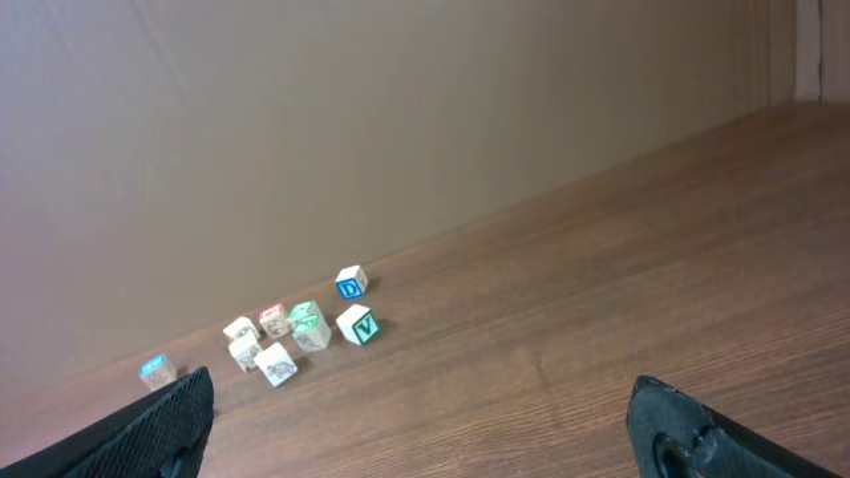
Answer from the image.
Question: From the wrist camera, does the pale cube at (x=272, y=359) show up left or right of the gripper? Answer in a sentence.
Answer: In this image, the pale cube at (x=272, y=359) sits on the gripper's left.

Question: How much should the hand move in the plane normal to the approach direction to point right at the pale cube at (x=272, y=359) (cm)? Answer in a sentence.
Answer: To center the pale cube at (x=272, y=359) on the tool axis, the gripper moves 15.7 cm left and 23.1 cm down.

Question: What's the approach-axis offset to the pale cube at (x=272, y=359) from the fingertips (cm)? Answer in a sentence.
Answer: The approach-axis offset between the TCP and the pale cube at (x=272, y=359) is 28.3 cm.

